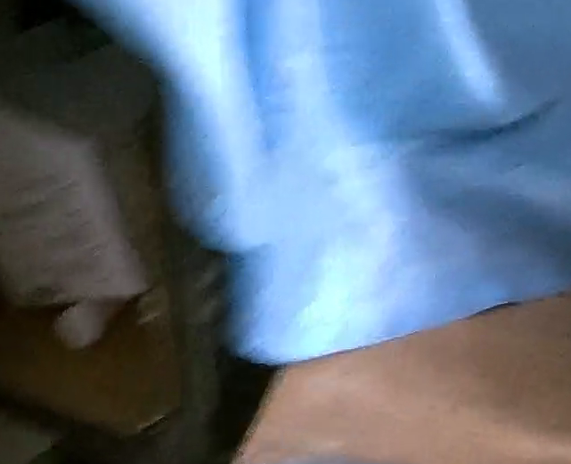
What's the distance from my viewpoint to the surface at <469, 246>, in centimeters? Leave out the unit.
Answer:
37.3
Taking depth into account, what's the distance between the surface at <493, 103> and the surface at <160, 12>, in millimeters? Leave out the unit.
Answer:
242
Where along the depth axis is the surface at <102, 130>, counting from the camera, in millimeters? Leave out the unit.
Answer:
348
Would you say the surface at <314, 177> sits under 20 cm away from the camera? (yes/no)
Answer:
No.
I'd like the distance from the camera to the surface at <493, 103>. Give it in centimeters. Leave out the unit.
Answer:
35.0
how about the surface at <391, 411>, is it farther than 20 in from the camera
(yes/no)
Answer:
No.
